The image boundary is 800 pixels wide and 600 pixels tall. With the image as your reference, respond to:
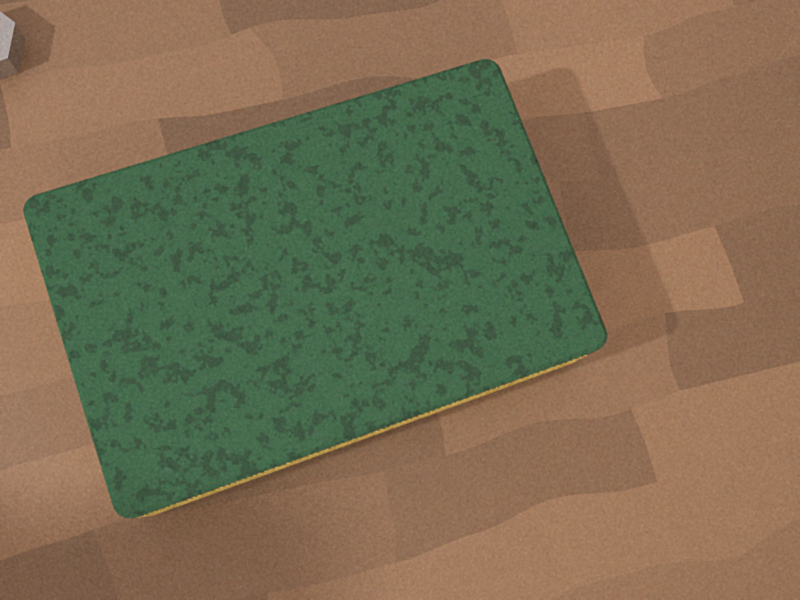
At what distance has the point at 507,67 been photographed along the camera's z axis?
244 mm

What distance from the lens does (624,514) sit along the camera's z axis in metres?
0.22

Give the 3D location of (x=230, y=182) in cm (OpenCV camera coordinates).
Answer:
(-3.7, -2.6, 20.5)

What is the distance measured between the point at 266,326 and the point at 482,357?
4.6 cm

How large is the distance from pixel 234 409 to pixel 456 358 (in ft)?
0.16

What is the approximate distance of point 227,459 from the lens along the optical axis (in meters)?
0.19

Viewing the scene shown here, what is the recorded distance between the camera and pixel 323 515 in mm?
217

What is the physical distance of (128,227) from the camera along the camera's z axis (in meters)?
0.20

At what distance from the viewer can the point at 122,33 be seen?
9.31 inches

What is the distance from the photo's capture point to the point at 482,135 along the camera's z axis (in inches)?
8.36

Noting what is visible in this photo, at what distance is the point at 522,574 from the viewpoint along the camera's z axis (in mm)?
219

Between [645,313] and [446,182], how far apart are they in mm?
64

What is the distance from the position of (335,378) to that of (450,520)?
48 mm

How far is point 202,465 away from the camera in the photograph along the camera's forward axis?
0.631ft

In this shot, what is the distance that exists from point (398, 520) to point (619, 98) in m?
0.12

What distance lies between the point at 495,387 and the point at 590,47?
10.0cm

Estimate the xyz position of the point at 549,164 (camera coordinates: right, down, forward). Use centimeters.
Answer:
(3.8, -3.4, 24.0)

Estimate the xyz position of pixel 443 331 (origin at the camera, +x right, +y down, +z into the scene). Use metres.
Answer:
(0.009, 0.007, 0.203)
